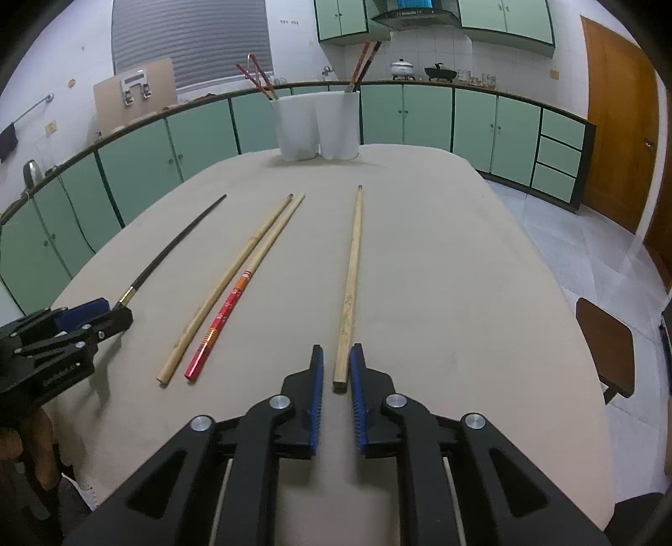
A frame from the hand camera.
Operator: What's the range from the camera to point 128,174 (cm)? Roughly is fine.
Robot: About 95 centimeters.
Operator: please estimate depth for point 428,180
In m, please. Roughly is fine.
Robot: Around 0.31 meters.
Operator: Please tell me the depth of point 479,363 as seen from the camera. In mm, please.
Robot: It's 118 millimeters away.
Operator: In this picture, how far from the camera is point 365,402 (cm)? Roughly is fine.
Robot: Looks like 8 centimeters.
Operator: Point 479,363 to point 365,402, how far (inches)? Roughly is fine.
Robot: Just about 3 inches.
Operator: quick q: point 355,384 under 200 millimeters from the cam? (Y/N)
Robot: Y
